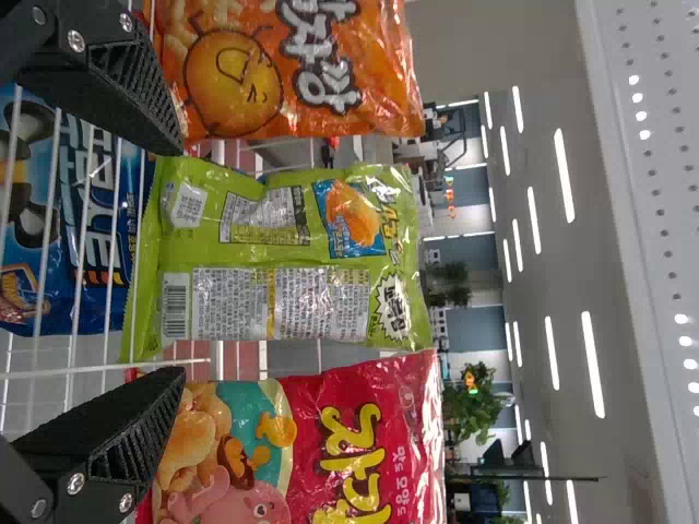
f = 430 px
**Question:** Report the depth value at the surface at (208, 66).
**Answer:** 337 mm or so.

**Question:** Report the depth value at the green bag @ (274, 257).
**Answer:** 319 mm or so.

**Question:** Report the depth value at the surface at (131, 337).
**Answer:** 300 mm or so.

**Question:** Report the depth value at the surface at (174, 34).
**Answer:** 345 mm or so.

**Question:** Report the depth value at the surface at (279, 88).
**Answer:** 333 mm or so.

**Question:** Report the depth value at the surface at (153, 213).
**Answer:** 316 mm or so.

